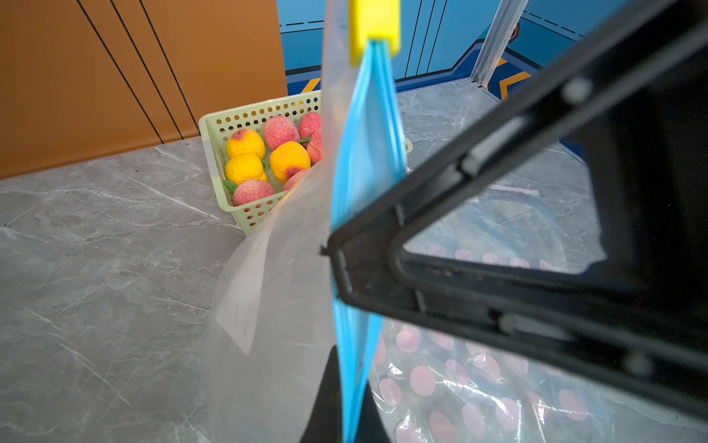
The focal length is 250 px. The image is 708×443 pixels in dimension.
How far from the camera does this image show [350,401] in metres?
0.07

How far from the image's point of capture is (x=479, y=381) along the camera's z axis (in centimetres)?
28.4

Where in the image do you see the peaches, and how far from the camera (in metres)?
[280,131], 0.433 metres

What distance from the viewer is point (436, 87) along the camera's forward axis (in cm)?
68.0

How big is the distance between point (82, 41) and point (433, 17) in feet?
2.17

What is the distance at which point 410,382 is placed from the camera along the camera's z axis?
28.1 centimetres

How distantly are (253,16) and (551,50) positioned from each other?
676 mm

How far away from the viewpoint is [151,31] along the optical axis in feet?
1.29

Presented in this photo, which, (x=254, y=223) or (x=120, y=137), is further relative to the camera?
(x=120, y=137)

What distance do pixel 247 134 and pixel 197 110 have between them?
0.559 ft

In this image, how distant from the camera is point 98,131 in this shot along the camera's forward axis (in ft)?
1.49

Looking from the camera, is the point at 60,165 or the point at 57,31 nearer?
the point at 57,31

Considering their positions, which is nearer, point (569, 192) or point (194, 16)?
point (194, 16)

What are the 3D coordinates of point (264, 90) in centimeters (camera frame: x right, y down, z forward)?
(-17.6, -25.4, 53.4)

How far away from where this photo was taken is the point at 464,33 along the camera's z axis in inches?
25.46

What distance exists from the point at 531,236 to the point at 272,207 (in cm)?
41.2

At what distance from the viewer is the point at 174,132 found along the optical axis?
0.51 meters

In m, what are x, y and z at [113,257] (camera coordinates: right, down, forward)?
(-0.327, 0.054, 0.348)
